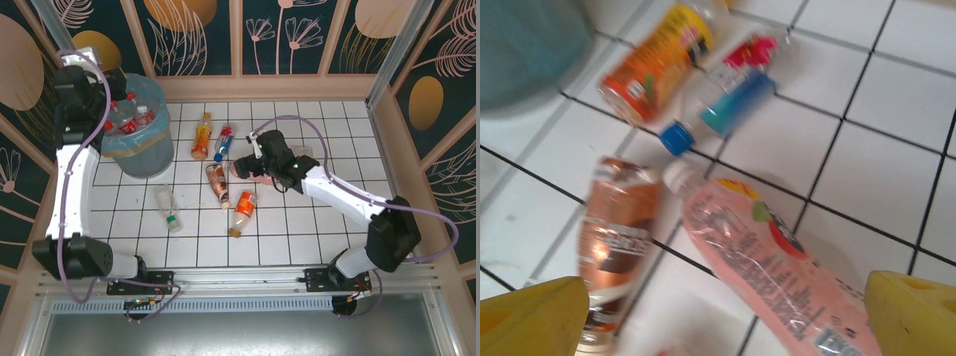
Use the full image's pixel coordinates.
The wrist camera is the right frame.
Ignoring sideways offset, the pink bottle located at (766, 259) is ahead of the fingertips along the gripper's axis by 0.088 meters.
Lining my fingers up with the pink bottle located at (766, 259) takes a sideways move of 0.031 meters right.
